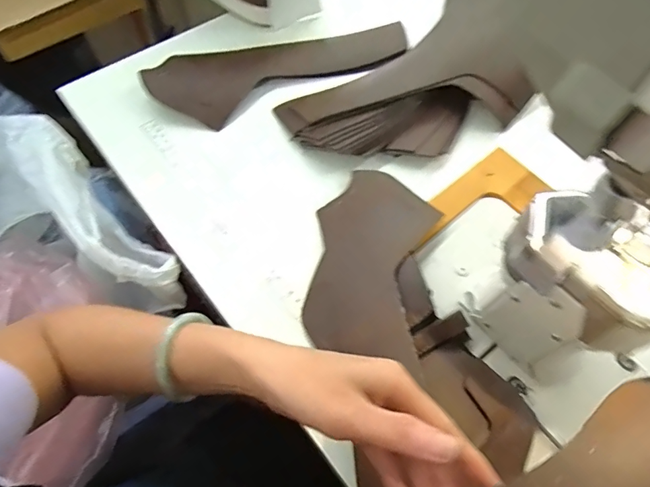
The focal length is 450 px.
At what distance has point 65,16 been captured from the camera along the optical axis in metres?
0.602

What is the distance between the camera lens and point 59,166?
46.0 centimetres

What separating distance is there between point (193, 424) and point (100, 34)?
590 mm

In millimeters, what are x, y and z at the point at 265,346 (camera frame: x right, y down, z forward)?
(-37, 64, 280)

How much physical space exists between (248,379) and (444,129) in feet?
1.197

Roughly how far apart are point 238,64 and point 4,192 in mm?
310

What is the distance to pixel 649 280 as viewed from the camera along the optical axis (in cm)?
26.9

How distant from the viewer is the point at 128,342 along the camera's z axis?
325 millimetres

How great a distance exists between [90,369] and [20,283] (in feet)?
0.545

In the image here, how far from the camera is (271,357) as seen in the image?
0.890 ft

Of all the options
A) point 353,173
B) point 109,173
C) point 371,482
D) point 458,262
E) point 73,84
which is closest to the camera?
point 371,482

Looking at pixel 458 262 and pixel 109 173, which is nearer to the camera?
pixel 458 262

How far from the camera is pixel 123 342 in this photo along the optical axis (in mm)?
325

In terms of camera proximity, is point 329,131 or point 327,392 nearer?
point 327,392

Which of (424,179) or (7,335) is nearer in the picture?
(7,335)

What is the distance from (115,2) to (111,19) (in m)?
0.025

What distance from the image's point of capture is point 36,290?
1.501 feet

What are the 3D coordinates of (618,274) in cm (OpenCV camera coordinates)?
(16.3, 1.7, 25.0)

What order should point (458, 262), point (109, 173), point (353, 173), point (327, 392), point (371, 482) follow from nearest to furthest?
1. point (327, 392)
2. point (371, 482)
3. point (458, 262)
4. point (353, 173)
5. point (109, 173)

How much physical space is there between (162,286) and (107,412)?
15.2 centimetres

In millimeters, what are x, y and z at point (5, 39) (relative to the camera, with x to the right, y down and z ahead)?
(-413, -264, 583)

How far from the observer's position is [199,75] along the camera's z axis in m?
0.551

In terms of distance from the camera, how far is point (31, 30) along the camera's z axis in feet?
1.938
